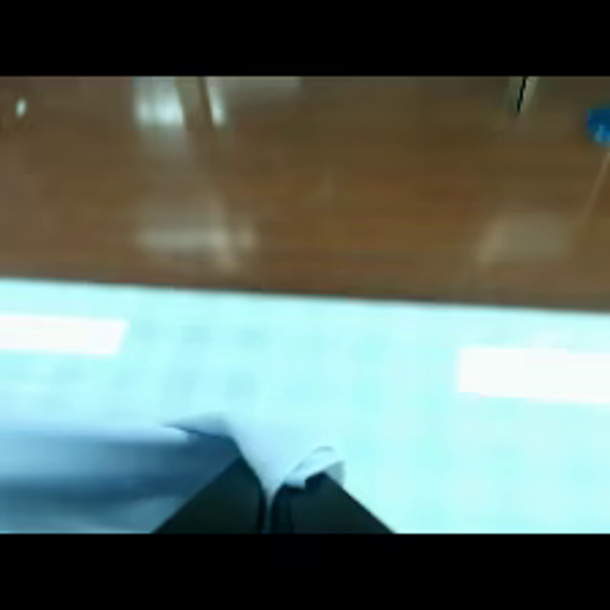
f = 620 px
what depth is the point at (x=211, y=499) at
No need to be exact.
15 centimeters
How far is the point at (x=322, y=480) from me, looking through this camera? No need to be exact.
16 centimeters
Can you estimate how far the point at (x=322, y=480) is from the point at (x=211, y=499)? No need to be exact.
3 centimeters
